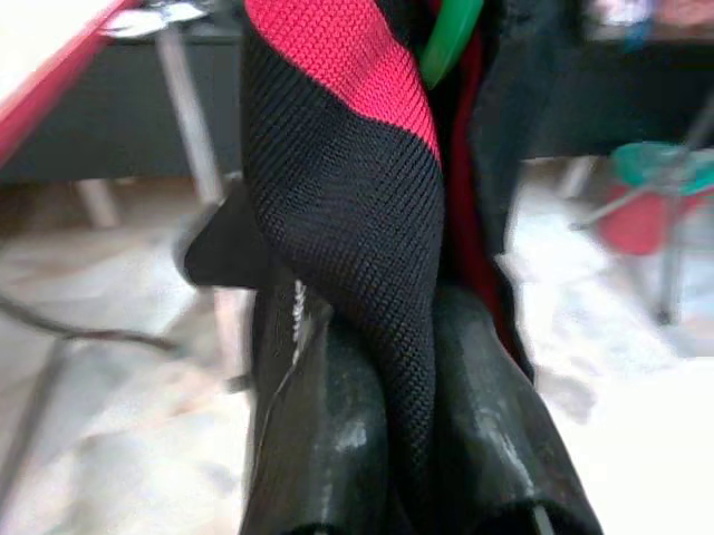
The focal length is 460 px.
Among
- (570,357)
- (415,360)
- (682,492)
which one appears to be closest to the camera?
(415,360)

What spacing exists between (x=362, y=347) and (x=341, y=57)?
4.2cm

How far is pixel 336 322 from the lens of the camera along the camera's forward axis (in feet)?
0.220

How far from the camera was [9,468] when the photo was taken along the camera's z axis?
771 millimetres

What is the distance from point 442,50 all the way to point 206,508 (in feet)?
2.768

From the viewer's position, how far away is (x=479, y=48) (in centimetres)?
7.2

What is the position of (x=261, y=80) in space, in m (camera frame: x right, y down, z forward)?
(-0.014, -0.027, 0.065)

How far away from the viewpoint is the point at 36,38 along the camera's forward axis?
37.1cm

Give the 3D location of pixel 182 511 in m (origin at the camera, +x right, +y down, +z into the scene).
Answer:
(-0.297, 0.402, 0.741)

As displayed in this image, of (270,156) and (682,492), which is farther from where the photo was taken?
(682,492)

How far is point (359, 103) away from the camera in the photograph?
6.7 centimetres

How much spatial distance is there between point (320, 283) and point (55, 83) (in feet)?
1.467

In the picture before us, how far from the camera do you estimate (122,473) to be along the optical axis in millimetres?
774

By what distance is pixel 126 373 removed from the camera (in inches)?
35.26

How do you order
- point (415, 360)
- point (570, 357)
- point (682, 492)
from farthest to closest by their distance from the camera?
point (570, 357) > point (682, 492) > point (415, 360)

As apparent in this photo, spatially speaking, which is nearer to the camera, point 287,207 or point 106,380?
point 287,207

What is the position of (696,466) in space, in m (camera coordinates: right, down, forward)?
(0.617, 0.365, 0.826)

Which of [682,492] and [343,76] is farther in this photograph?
[682,492]

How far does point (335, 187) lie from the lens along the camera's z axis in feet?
0.215

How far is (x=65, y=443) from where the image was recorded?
802 mm

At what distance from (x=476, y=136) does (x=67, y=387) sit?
1.023 meters

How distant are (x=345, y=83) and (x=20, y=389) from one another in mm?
1063
